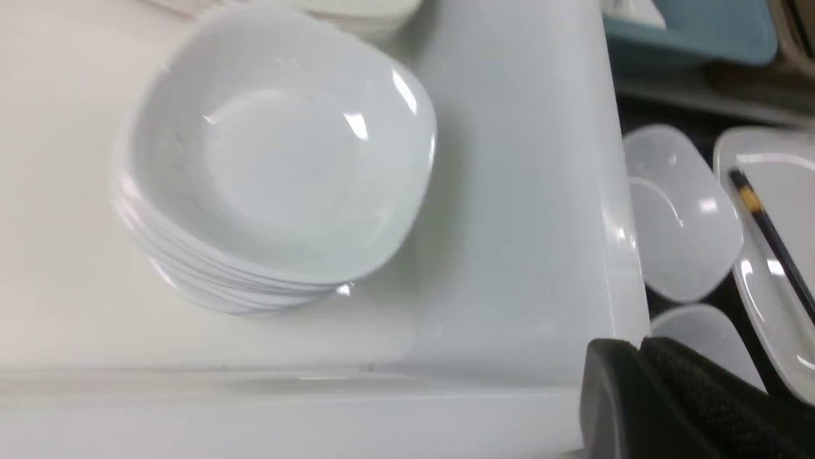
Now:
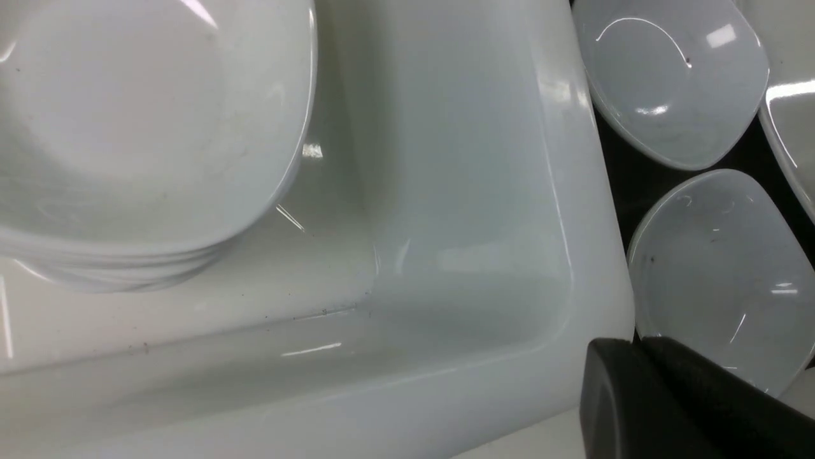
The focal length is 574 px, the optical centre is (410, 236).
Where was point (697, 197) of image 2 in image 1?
[681, 329]
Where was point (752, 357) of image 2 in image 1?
out of view
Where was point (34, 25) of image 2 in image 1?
[230, 105]
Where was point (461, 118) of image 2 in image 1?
[527, 225]
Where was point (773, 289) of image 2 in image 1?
hidden
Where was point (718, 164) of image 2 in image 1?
[700, 301]
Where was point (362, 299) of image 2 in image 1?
[403, 364]
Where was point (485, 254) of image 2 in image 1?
[533, 329]
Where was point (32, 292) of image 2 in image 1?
[148, 306]
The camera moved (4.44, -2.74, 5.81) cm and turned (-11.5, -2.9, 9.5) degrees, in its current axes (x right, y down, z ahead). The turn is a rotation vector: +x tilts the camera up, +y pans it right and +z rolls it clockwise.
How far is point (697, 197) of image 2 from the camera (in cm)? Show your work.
In image 1: (681, 329)
Lens distortion: small
With the camera's turn undone = (681, 329) rotated by (11.5, 2.9, -9.5) degrees = (718, 165)
Disparity in y = 165 - 197 = -32 px
Pixels from centre = 165 - 236 = -71 px
Depth = (focal length * move down - pixels from centre * move ahead) / disparity = (574 * (-2.74) - (-71) * 5.81) / (-32) = (-1572.76 - (-412.51)) / (-32) = -1160.25 / (-32) = 36.3 cm
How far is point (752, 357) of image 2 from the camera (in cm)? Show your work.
In image 1: out of view, so can't triangulate
Estimated depth ~ 36.5 cm
